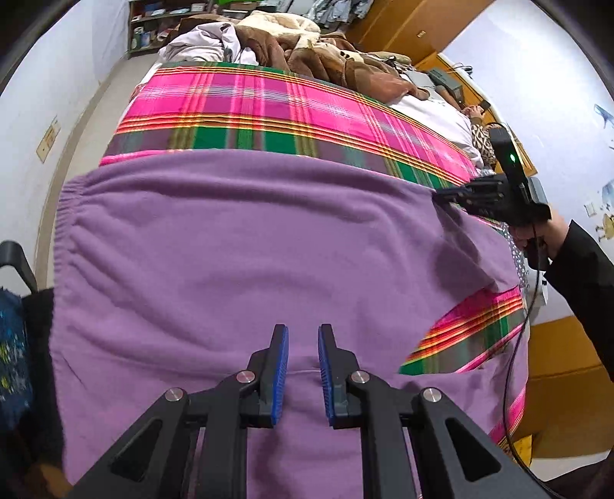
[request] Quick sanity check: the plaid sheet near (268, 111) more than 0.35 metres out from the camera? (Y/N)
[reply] N.
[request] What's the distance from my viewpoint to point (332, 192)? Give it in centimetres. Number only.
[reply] 22.5
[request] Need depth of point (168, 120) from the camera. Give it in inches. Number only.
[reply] 7.3
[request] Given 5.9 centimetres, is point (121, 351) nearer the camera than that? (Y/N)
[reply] N.
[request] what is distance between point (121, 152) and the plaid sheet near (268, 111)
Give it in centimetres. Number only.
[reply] 17.1
